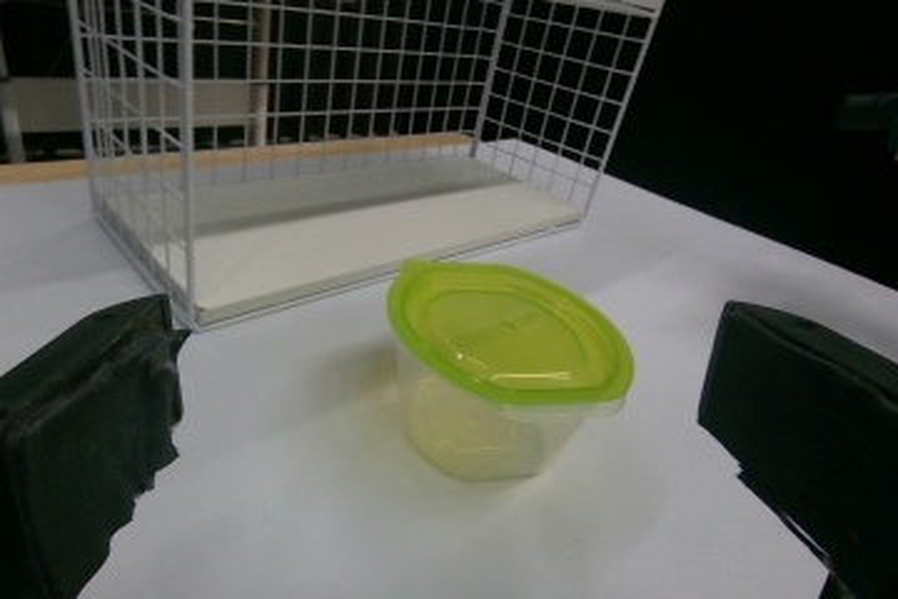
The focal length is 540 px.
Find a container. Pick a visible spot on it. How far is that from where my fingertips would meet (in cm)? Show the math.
Where the fingertips would meet: at (435, 335), depth ≈ 11.4 cm
Container: at (515, 365), depth ≈ 21.2 cm
Forward = object depth - fingertip depth = 21.2 - 11.4 = 9.8 cm
Right of the fingertips ≈ 4.0 cm
Down from the fingertips ≈ 1.8 cm
Distance = √(forward² + right² + down²) = √(9.8² + 4.0² + 1.8²) = 10.7 cm
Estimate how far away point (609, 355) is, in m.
0.225
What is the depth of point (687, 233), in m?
0.565
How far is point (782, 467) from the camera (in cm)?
7.4
